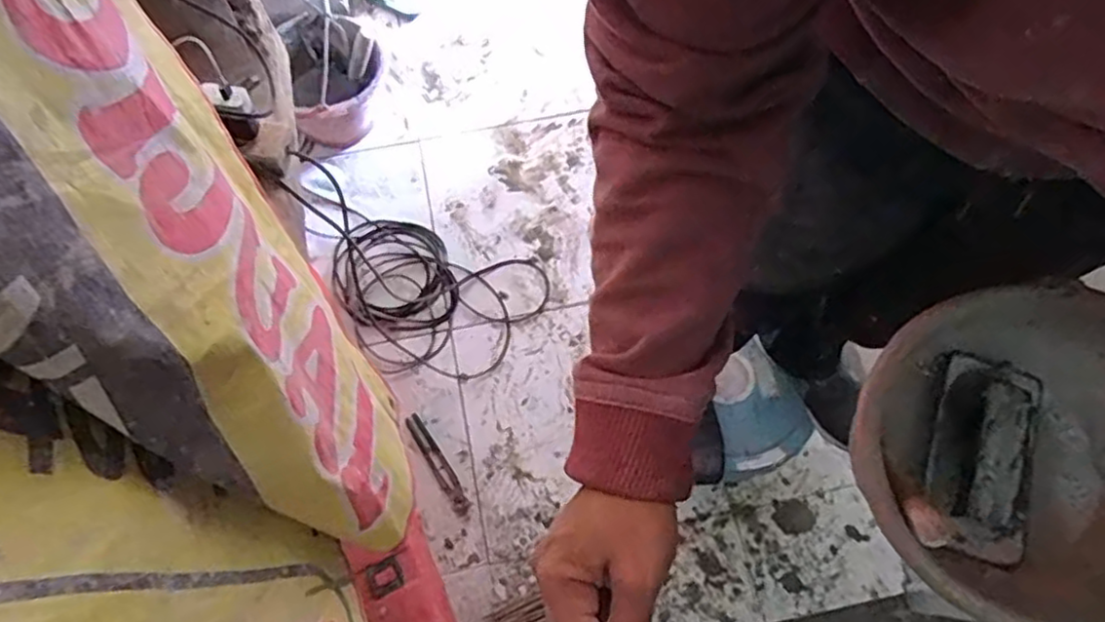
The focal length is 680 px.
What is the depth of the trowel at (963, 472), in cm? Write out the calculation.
Opposite edges: (1002, 364), (955, 551)
Physical size parallel to the image plane ~ 14.9 cm
Size in pixels = sqrt((1002 - 955)**2 + (551 - 364)**2) = 193 px
Depth = focal length * physical size / size in pixels = 680 * 14.9 / 193 = 52.5 cm
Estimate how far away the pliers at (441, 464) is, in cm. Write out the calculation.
Opposite edges: (410, 415), (466, 512)
Physical size parallel to the image plane ~ 22.9 cm
Size in pixels = sqrt((466 - 410)**2 + (512 - 415)**2) = 112 px
Depth = focal length * physical size / size in pixels = 680 * 22.9 / 112 = 139.0 cm
